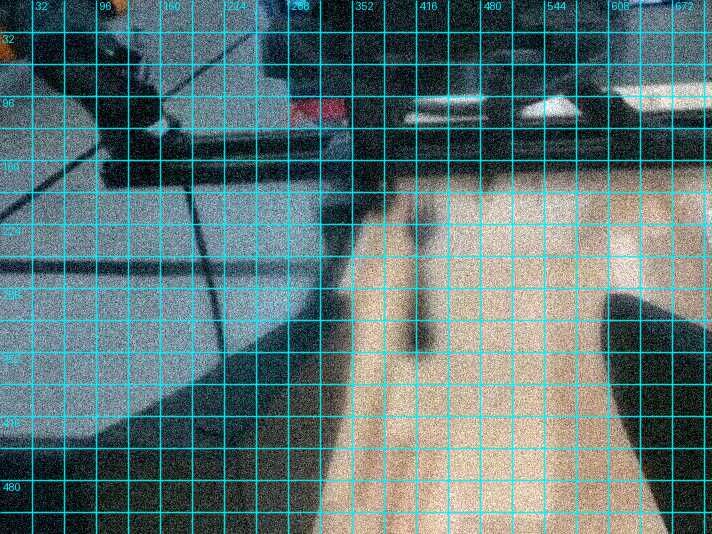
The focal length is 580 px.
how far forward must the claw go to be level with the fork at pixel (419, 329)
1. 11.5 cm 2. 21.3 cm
2. 21.3 cm

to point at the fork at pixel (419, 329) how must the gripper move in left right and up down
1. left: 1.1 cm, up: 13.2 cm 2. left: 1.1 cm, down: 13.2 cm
2. left: 1.1 cm, down: 13.2 cm

